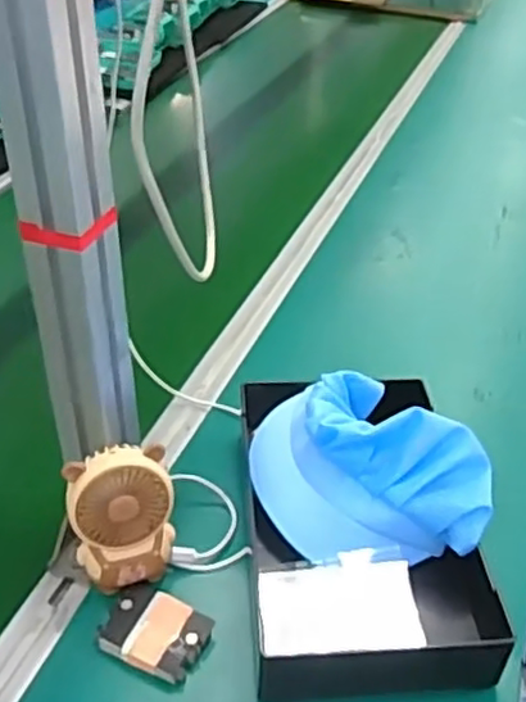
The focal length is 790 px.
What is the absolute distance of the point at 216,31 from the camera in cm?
194.4

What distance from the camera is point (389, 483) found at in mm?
601

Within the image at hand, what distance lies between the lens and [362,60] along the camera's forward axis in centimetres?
223.8

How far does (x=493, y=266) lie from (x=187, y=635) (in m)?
0.651

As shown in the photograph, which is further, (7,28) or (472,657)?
(472,657)

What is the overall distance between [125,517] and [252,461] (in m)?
0.131

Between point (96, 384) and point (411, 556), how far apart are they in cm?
27.2

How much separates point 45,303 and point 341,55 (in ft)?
6.328

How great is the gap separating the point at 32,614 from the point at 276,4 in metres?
1.917

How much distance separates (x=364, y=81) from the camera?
2274 millimetres

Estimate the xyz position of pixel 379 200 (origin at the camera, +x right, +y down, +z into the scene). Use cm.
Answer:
(17.4, -22.5, 116.8)

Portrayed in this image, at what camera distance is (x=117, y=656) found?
1.802 ft

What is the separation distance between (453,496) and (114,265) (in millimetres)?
298

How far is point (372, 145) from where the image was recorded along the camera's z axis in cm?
127.6

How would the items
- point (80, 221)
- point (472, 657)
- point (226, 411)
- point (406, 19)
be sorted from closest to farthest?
point (80, 221) → point (472, 657) → point (226, 411) → point (406, 19)

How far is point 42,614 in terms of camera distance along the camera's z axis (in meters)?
0.582

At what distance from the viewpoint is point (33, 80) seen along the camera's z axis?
41.7 cm

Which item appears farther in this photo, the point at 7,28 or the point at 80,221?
the point at 80,221

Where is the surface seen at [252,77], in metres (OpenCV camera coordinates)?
(-0.029, -0.740, 2.114)

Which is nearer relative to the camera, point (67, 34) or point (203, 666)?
point (67, 34)

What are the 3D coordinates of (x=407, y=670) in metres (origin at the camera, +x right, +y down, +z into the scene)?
(0.099, 0.218, 0.544)

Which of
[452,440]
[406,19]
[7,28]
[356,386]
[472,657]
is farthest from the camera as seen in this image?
[406,19]

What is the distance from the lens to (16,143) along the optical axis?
0.450 m
